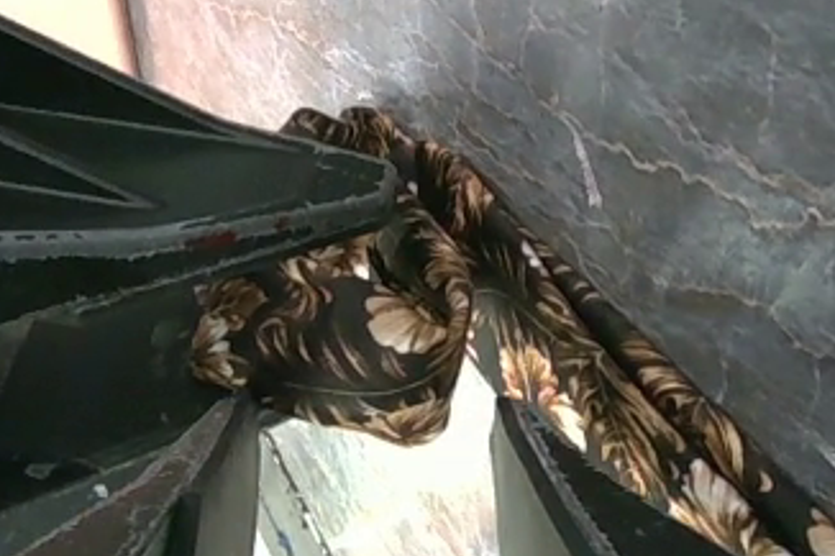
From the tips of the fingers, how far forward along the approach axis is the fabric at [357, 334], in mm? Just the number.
8
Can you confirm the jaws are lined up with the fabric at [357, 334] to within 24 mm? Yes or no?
Yes.
